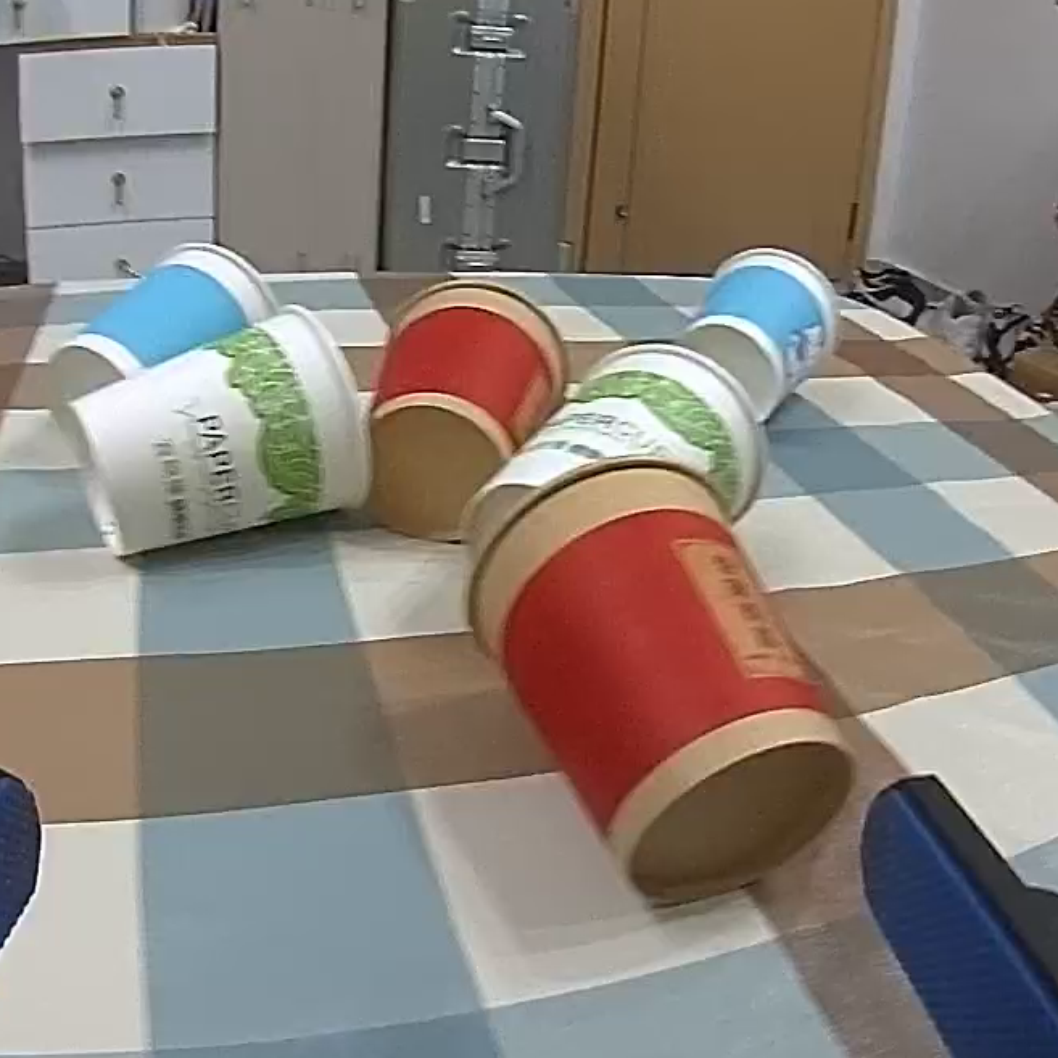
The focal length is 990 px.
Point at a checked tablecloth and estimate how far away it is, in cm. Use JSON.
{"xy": [185, 767], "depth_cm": 25.6}
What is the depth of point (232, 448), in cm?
33.6
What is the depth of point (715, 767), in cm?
20.0
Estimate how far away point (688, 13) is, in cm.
253.6
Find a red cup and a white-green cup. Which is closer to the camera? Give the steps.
Red cup: at (661, 680), depth ≈ 21.8 cm
White-green cup: at (216, 443), depth ≈ 33.4 cm
Compare the depths: 21.8 < 33.4
Answer: red cup
